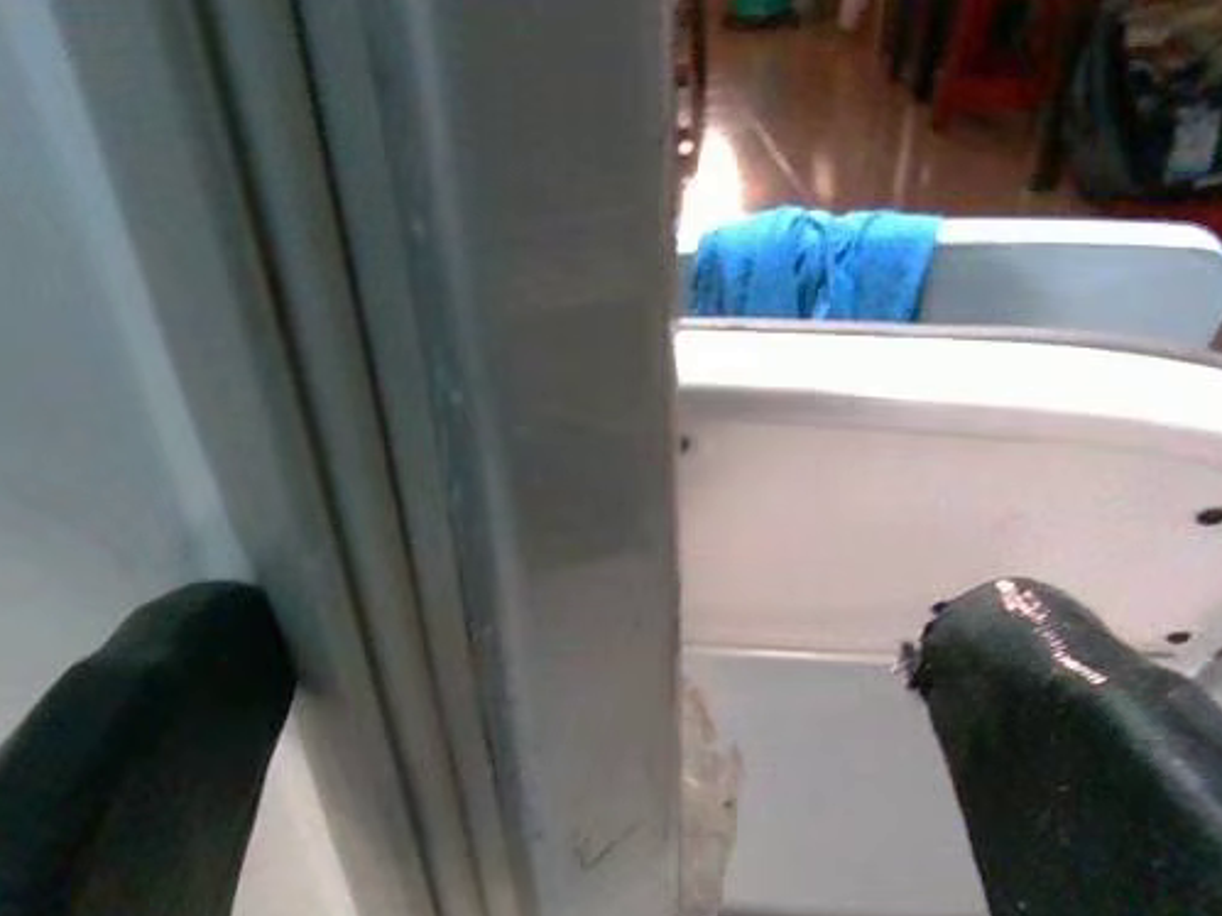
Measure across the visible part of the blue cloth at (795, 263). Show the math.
Physical size ~ 12.5 cm
Endpoints: (697, 261), (927, 267)
Size in the image = sqrt((927 - 697)**2 + (267 - 261)**2) = 230 px
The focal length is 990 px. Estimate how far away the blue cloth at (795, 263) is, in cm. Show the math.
Distance from the camera = focal length * physical size / size in the image = 990 * 12.5 / 230 = 53.8 cm
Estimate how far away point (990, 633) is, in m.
0.088
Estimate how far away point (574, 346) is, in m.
0.075
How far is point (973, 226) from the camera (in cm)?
53.4
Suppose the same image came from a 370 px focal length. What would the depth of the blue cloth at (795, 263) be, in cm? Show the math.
Distance from the camera = focal length * physical size / size in the image = 370 * 12.5 / 230 = 20.1 cm
